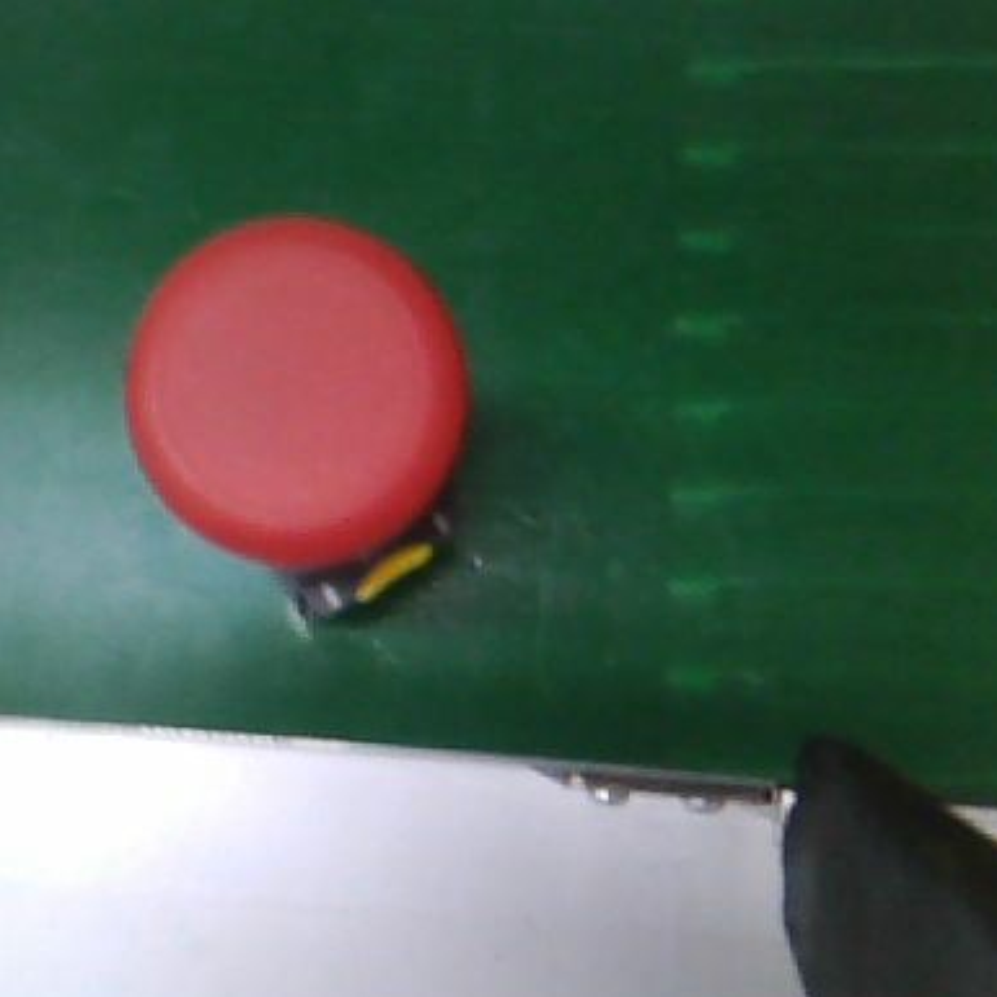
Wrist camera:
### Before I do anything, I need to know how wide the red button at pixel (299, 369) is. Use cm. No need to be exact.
I'd estimate 4 cm.

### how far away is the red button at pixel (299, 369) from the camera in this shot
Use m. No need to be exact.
Around 0.13 m.

